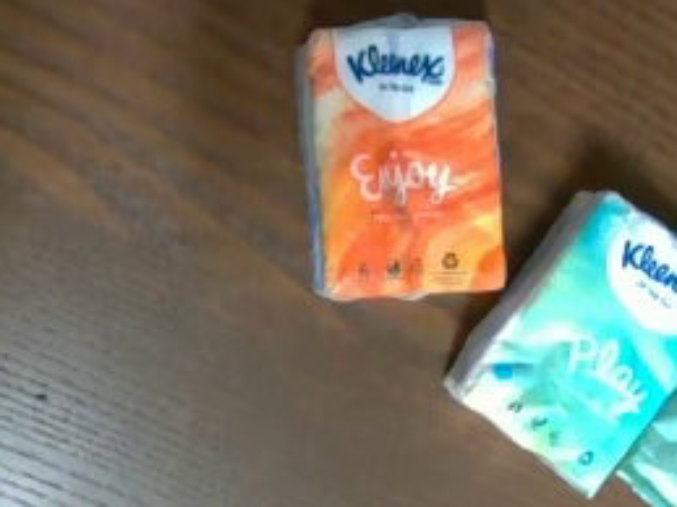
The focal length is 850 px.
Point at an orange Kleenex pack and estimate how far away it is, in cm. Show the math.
Pixel: (398, 71)
Edges: (392, 19), (409, 296)
Size in pixels = √((409 - 392)² + (296 - 19)²) = 278 px
Actual size ≈ 7.5 cm
Distance = focal length × actual size / size in pixels = 850 × 7.5 / 278 = 22.9 cm
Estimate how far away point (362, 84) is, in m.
0.228
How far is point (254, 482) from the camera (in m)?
0.266
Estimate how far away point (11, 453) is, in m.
0.259
